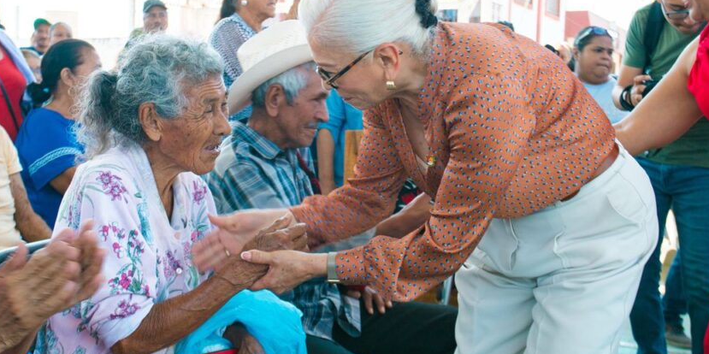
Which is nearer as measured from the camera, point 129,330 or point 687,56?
point 129,330

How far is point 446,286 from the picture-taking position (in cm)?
396

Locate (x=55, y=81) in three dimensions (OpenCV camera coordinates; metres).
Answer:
(-1.58, -0.50, 4.14)

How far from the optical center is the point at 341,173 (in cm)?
393

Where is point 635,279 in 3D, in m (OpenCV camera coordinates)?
(0.80, 0.29, 2.33)

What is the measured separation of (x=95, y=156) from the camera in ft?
7.67

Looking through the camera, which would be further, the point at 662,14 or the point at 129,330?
the point at 662,14

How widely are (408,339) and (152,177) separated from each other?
3.89ft

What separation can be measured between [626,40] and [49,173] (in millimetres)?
2914

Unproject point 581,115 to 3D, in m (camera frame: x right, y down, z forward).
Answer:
(0.63, -0.17, 2.23)

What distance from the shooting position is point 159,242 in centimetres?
222

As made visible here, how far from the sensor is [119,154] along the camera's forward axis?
87.8 inches

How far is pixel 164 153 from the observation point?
233 cm

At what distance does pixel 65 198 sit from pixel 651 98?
1885 mm

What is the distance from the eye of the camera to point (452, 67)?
205 cm

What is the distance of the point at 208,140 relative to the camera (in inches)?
93.8

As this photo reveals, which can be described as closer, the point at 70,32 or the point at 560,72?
the point at 560,72

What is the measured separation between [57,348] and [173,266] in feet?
1.24

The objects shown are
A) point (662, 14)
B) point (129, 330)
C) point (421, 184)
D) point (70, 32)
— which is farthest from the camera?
point (70, 32)

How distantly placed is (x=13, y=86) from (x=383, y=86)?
3093 millimetres

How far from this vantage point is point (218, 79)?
2432mm

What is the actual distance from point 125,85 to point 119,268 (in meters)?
0.59

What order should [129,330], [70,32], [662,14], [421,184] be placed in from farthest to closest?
1. [70,32]
2. [662,14]
3. [421,184]
4. [129,330]
